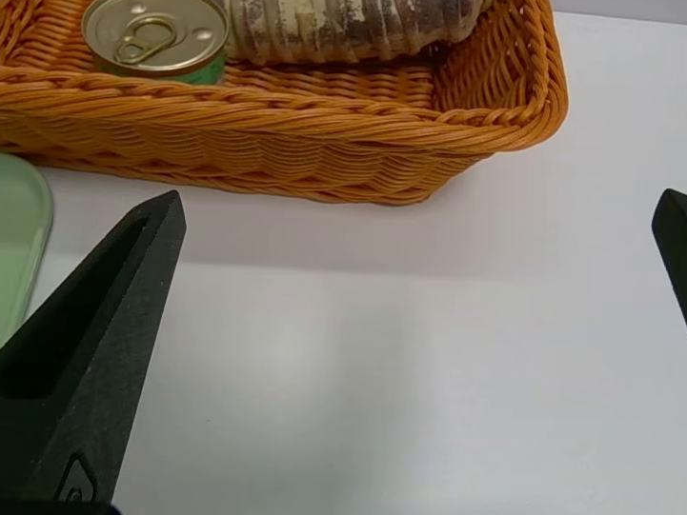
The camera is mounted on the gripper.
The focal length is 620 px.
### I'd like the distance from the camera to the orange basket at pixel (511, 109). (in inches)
Close to 9.1 in.

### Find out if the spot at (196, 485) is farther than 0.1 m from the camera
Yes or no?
yes

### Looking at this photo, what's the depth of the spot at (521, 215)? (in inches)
I'd estimate 13.1 in.

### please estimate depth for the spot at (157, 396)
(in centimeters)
About 25.5 cm.

